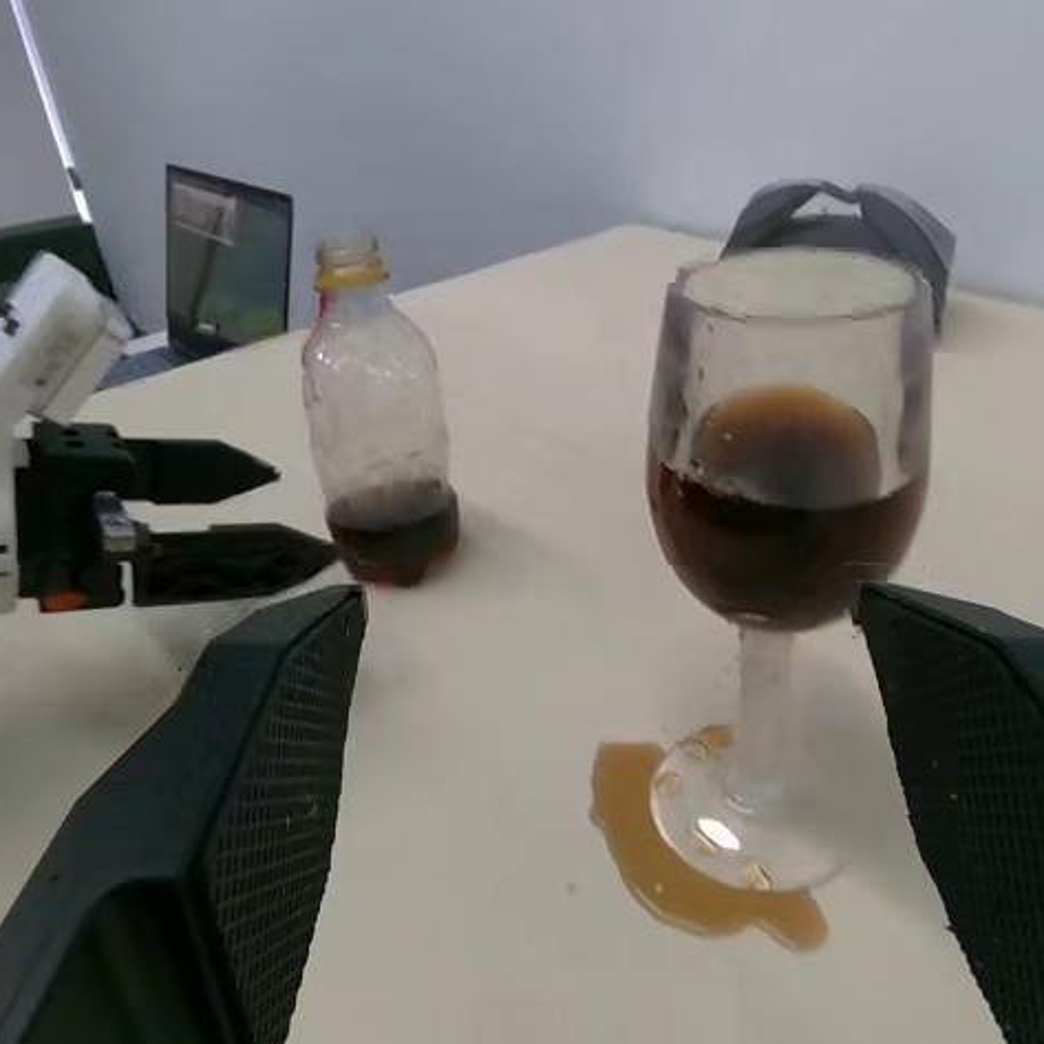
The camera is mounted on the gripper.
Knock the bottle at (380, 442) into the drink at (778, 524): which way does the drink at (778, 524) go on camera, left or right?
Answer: right
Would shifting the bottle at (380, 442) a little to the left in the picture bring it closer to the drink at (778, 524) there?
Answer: no
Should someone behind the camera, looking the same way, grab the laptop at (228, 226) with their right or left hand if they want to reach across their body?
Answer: right
